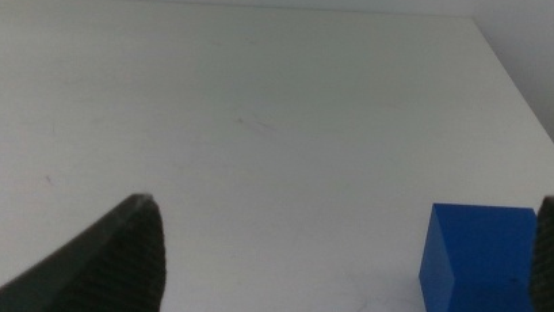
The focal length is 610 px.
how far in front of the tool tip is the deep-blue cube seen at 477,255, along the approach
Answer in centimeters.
Approximately 12.3 cm.
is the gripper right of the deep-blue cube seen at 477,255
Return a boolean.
False
